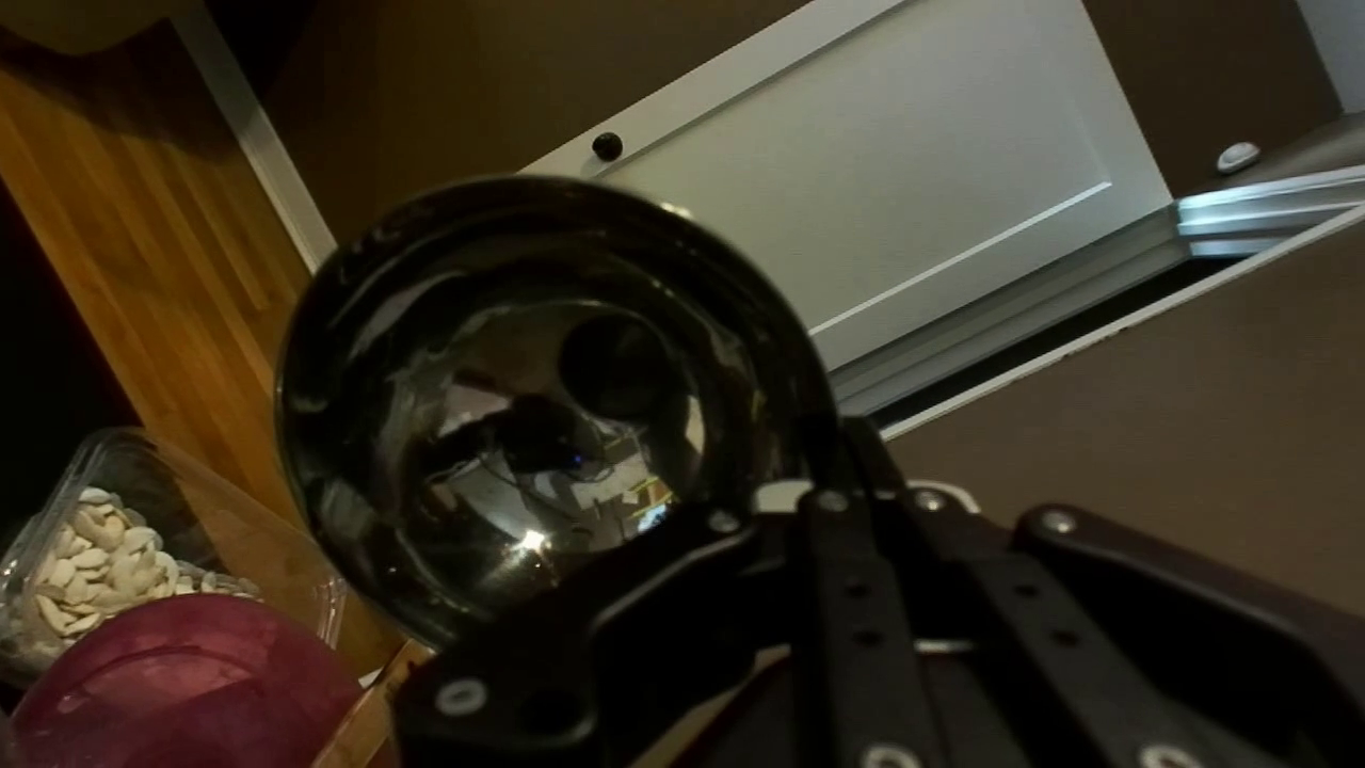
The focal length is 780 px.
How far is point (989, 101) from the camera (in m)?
2.169
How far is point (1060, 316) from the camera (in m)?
2.402
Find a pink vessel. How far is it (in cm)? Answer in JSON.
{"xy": [192, 683], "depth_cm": 31.6}
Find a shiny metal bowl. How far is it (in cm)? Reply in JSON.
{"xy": [544, 405], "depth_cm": 20.3}
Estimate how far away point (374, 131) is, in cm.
238.6
